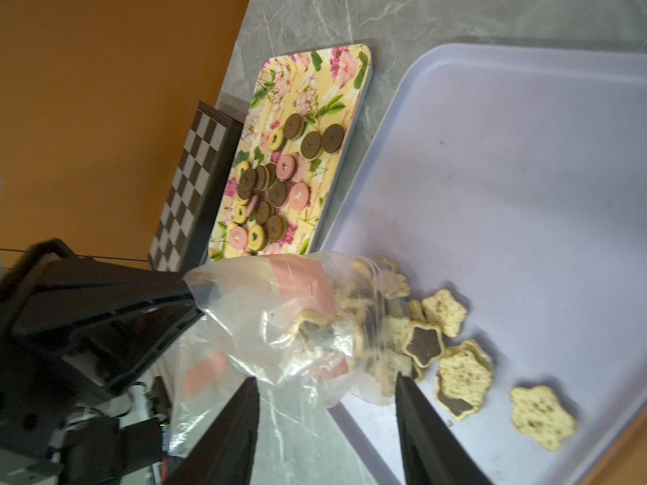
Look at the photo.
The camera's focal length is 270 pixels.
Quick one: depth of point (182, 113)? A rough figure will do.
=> 22 in
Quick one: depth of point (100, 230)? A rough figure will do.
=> 22 in
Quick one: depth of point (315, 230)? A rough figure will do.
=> 11 in
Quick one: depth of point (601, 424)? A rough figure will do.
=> 6 in
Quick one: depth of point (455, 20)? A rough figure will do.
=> 9 in
